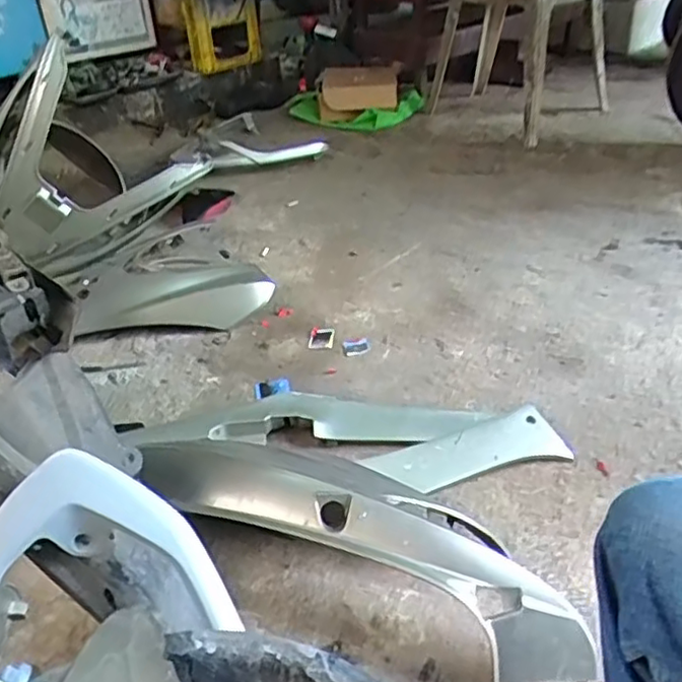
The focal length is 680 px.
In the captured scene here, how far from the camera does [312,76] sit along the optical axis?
7.611 ft

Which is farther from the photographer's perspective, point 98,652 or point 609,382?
point 609,382

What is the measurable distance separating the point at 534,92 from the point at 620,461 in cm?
137.1

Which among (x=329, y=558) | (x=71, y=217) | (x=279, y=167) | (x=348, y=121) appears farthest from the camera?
(x=348, y=121)

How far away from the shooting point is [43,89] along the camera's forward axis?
1.284 metres

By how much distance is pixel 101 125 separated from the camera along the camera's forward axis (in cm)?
212.2

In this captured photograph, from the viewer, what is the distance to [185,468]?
845 mm

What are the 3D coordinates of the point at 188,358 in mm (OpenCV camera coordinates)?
(-286, 33, 1266)

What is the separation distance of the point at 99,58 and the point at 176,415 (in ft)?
5.294

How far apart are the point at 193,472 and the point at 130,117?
1.694m

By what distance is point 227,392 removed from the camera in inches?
46.78

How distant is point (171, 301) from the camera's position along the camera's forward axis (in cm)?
139.4

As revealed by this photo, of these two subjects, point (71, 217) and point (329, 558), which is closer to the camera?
point (329, 558)

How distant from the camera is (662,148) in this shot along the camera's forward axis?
6.775 feet

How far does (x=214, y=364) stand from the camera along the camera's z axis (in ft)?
4.092

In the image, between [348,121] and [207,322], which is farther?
[348,121]

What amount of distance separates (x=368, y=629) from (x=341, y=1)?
2.098 meters

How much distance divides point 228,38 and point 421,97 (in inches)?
27.34

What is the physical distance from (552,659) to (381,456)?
375 millimetres

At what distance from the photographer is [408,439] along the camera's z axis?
3.454 feet

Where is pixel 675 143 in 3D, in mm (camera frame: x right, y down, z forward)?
(1043, -615, 2108)

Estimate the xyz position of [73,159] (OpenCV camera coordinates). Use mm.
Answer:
(-718, -487, 1816)

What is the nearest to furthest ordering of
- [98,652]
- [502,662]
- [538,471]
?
[98,652] < [502,662] < [538,471]
